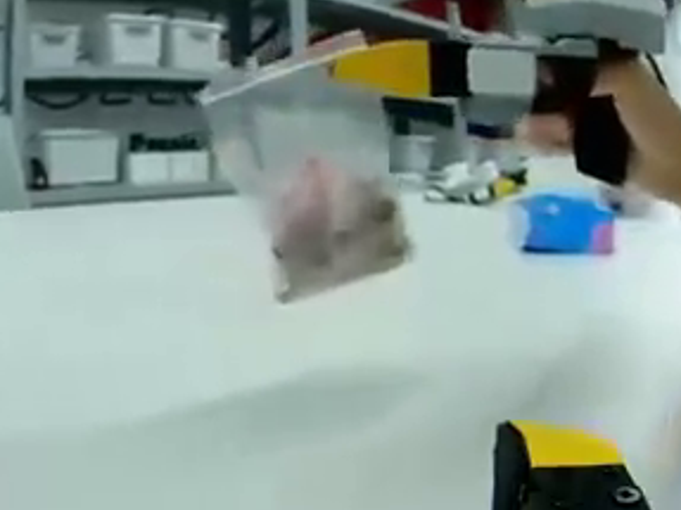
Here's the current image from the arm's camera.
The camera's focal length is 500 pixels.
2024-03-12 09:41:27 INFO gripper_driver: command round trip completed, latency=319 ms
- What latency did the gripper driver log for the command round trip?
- The logged latency was 319 ms.
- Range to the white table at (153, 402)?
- 22.9 cm.
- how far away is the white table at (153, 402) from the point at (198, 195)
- 254.5 cm.
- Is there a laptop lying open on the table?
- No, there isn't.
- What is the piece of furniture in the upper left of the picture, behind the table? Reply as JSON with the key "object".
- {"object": "shelves"}
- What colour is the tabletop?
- The tabletop is white.
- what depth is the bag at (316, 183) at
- 22.8 cm.
